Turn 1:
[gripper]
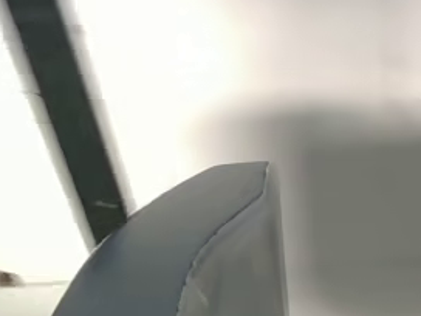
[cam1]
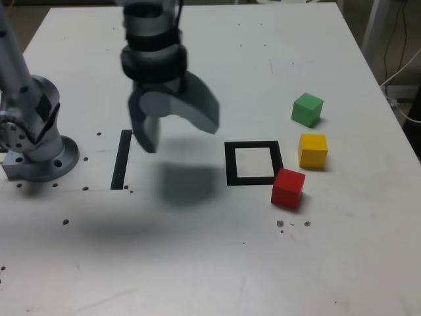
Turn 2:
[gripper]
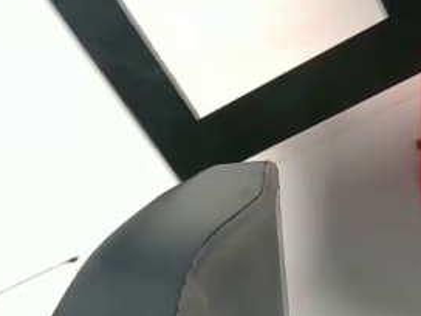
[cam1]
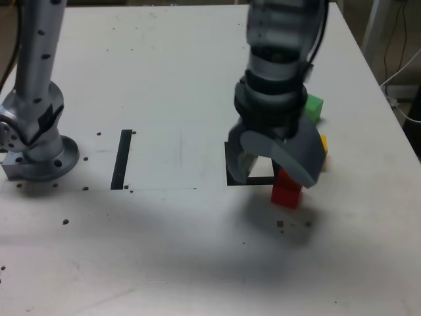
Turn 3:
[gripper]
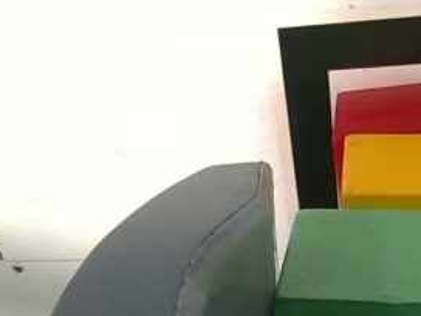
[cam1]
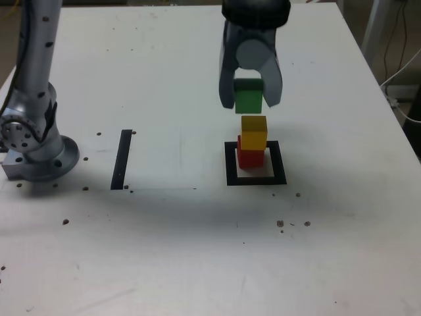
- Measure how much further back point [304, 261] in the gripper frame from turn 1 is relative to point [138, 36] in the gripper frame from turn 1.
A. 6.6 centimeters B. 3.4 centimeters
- B
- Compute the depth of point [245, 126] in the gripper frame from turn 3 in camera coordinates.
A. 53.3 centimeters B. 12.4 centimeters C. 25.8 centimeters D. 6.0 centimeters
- C
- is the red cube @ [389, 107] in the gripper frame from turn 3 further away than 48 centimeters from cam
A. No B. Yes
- A
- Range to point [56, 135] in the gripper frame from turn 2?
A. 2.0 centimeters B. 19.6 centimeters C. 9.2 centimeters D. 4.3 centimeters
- B
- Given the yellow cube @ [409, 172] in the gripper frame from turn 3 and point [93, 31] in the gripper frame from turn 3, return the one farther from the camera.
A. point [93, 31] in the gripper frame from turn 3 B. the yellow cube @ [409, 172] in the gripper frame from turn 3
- A
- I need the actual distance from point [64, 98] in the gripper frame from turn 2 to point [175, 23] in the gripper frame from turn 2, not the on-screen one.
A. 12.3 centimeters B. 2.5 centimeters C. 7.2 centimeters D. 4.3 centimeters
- D
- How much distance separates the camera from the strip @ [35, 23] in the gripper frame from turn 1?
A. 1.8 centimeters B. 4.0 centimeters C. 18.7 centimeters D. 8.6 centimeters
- C
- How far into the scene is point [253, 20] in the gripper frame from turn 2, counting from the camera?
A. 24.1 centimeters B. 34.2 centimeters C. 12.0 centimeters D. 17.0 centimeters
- D
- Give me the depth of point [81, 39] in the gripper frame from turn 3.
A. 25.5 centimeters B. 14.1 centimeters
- A
